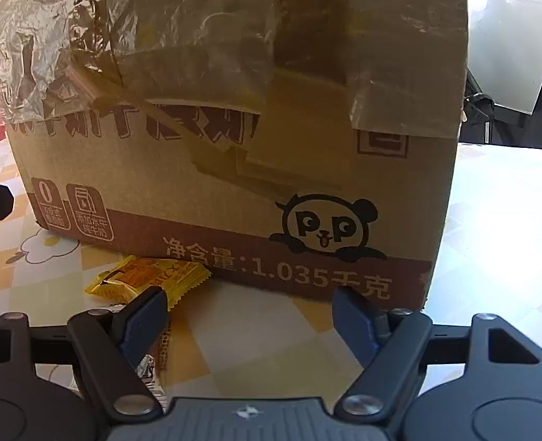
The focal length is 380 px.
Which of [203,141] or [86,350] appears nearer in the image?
[86,350]

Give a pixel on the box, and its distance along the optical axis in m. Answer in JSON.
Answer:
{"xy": [229, 73], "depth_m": 0.148}

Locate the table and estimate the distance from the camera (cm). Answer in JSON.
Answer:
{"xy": [536, 229], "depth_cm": 23.7}

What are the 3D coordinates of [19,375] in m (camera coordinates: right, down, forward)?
(-0.046, 0.030, 0.057)

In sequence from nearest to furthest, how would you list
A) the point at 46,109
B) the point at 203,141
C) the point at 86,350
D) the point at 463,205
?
1. the point at 86,350
2. the point at 203,141
3. the point at 46,109
4. the point at 463,205

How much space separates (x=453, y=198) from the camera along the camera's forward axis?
28.3cm

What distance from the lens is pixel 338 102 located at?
0.141 m

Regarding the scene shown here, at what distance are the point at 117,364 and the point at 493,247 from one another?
238 millimetres

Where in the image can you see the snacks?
(145, 279)

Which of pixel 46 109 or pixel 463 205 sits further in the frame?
pixel 463 205

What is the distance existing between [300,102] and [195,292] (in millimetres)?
124

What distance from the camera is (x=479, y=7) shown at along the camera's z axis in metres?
1.005

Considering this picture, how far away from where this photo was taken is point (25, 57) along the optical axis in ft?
0.603

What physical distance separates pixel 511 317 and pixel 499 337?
4.92 inches

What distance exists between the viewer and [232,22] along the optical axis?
0.447 feet

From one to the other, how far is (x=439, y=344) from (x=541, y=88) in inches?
34.45

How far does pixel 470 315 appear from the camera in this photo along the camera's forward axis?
182mm

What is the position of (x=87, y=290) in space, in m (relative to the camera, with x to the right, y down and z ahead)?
(-0.111, 0.044, 0.215)

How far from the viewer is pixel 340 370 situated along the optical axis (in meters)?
0.165

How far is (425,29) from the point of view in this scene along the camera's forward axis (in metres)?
0.116
